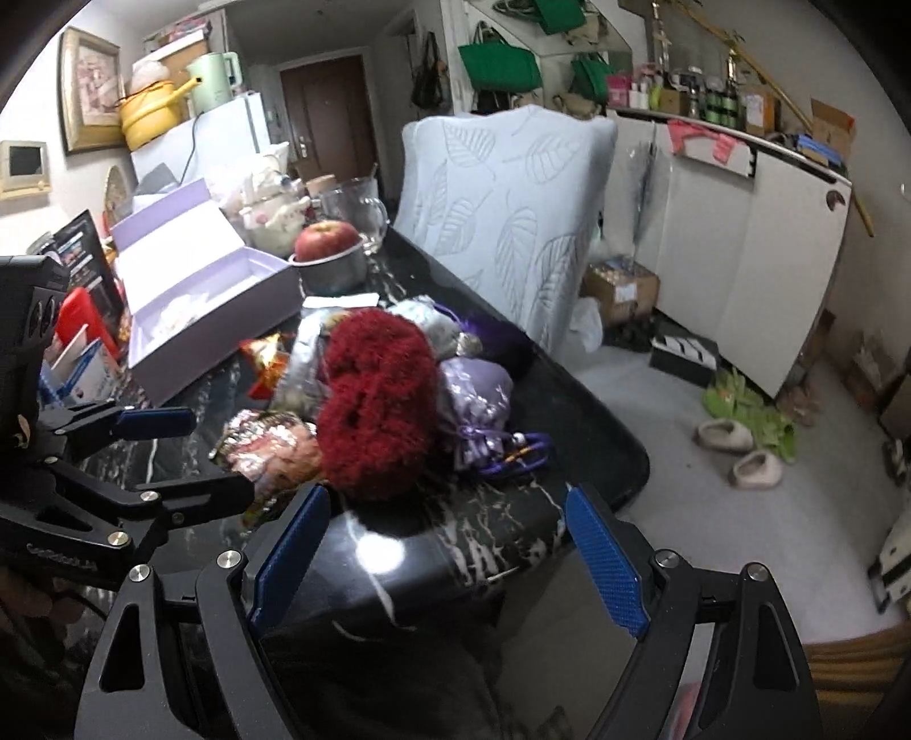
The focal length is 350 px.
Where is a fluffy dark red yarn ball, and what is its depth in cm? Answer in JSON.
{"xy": [377, 420], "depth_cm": 16.6}
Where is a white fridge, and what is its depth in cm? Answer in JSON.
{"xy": [232, 132], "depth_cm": 77.8}
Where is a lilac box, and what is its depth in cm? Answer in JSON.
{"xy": [200, 291], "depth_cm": 44.8}
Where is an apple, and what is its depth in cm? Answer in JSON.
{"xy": [320, 240], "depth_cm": 34.5}
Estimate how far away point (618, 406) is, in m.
1.175
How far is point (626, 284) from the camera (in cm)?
134.6
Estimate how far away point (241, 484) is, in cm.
12.3
